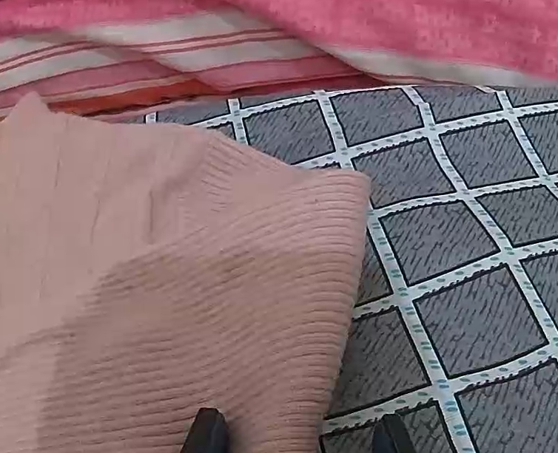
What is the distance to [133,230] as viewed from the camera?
17.0 cm

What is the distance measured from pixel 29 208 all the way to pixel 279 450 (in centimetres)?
15.8

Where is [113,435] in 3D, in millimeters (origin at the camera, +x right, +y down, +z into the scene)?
(-45, 54, 107)

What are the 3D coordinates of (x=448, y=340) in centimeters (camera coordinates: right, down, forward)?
(5.4, 3.5, 13.5)

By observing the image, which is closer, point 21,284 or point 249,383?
point 249,383

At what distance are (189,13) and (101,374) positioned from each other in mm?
198

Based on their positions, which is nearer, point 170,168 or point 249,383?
point 249,383

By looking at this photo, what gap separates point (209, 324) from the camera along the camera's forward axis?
130 millimetres

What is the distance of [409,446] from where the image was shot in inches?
3.55

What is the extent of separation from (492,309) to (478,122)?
102mm

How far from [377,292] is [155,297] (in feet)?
0.24

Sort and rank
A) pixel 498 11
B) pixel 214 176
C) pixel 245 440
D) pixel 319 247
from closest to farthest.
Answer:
pixel 245 440 → pixel 319 247 → pixel 214 176 → pixel 498 11

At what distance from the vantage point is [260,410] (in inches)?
4.18

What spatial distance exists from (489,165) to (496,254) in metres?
0.05

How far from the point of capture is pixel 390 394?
12.3 centimetres

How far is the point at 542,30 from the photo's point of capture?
0.22 metres

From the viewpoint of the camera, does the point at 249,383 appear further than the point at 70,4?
No

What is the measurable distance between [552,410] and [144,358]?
123mm

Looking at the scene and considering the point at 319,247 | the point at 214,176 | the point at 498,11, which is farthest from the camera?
the point at 498,11

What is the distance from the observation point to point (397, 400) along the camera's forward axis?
12.1cm

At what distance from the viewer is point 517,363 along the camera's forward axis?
0.12 m

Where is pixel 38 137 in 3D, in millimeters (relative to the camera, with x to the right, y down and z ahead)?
(-124, -51, 212)

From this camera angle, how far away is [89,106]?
0.886 ft
